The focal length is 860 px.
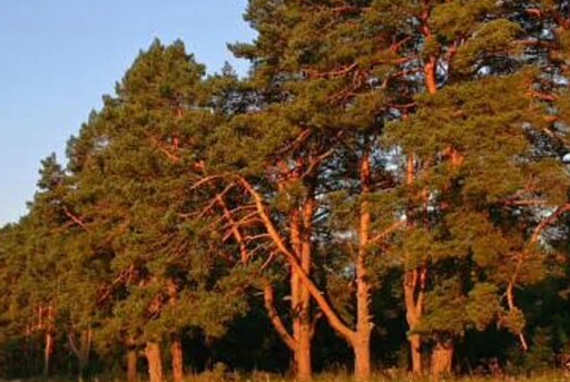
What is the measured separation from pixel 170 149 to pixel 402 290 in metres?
9.89

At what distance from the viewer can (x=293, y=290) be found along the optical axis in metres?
30.6

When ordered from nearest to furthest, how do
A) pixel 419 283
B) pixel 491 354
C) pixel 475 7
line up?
1. pixel 475 7
2. pixel 419 283
3. pixel 491 354

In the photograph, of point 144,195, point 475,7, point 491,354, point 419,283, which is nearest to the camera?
point 475,7

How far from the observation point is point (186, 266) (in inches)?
1300

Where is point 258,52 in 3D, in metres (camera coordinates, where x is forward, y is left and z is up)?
(28.49, 0.86, 4.58)

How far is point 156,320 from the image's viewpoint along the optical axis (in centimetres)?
3516

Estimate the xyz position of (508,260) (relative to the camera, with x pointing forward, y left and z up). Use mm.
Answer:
(22736, -5908, -1821)

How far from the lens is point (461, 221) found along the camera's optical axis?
73.1 feet

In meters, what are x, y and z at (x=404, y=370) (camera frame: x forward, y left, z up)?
(28.70, -3.98, -5.95)

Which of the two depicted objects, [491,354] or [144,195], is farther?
[491,354]

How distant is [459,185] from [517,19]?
16.1 ft

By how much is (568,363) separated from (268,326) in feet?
99.9

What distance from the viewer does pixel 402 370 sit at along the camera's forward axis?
27.8 m

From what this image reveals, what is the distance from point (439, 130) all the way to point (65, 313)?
126 feet

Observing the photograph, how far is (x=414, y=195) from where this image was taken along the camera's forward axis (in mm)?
23197

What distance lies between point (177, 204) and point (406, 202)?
30.5 feet

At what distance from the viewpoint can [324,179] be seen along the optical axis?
30.0 m

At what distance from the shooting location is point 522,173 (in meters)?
20.5

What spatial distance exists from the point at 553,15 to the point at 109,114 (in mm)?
23026

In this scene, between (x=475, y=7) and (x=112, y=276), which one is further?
(x=112, y=276)

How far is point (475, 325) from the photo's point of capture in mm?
22741

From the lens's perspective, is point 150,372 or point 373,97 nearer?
point 373,97
